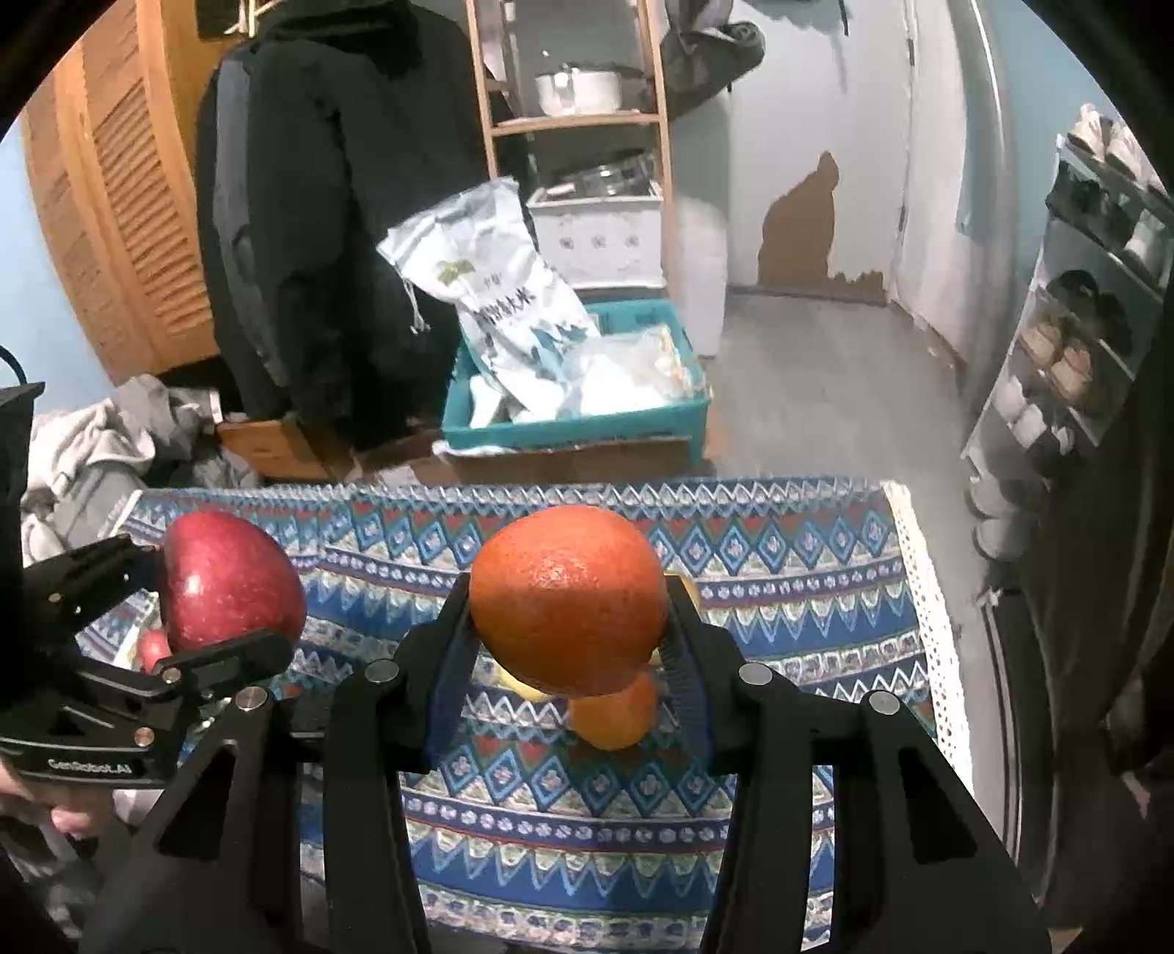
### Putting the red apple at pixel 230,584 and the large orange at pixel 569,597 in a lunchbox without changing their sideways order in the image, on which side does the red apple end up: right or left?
left

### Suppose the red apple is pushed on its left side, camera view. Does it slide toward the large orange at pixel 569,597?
yes

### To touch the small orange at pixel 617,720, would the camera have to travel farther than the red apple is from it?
yes

